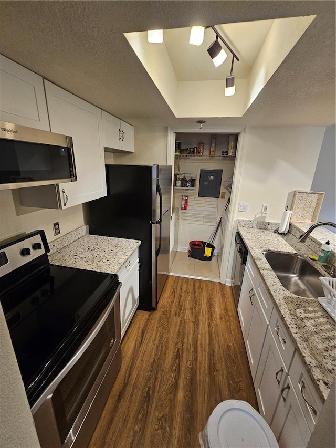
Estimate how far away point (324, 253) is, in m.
1.512
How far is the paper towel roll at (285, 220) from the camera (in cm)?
214.6
